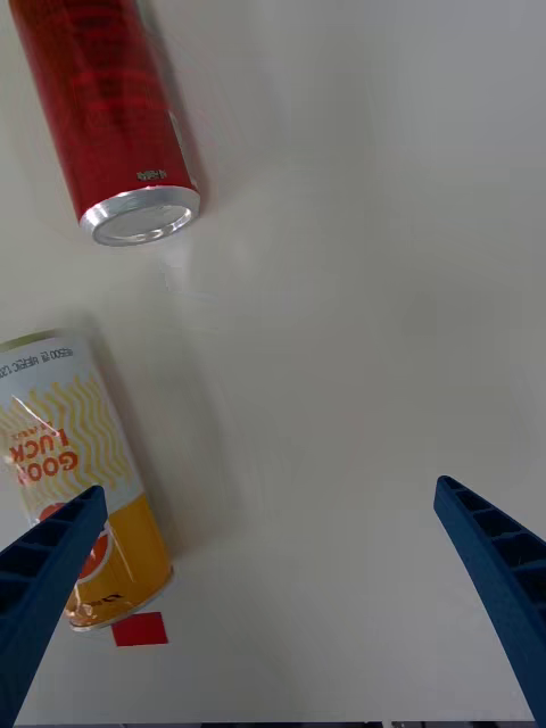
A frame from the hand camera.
Where along the depth axis is the orange-and-white can at x=80, y=477, counting from the camera (centimeters)? Roughly is fine.
Answer: 19
please estimate depth for the plain red can at x=106, y=120
(in centimeters) Roughly is fine.
Answer: 17
Out of point x=195, y=286 and point x=456, y=313, which one is the farther away?
Answer: point x=195, y=286
